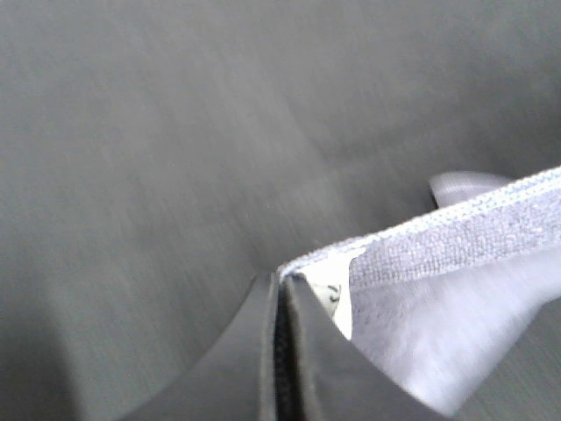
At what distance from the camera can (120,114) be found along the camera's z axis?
453 mm

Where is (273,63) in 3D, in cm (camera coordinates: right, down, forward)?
(-0.7, -14.5, 49.4)

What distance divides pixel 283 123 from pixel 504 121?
0.235 meters

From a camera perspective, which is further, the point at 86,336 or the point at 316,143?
the point at 316,143

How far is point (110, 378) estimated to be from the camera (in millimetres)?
337

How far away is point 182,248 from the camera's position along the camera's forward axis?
389mm

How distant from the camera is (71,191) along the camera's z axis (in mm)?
411

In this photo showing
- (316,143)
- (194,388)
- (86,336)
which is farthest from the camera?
(316,143)

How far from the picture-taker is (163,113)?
17.93 inches

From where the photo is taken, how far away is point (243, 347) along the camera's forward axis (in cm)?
8.0

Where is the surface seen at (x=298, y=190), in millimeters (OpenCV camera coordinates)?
(19, -1, 420)

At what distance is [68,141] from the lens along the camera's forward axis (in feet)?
1.434

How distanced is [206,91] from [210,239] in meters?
0.171

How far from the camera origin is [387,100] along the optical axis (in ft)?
1.549

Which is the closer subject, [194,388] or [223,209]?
[194,388]

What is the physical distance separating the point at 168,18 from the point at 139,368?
1.286 ft

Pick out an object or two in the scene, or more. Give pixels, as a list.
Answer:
- small white label (337, 298)

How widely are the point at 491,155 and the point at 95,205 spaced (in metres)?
0.391
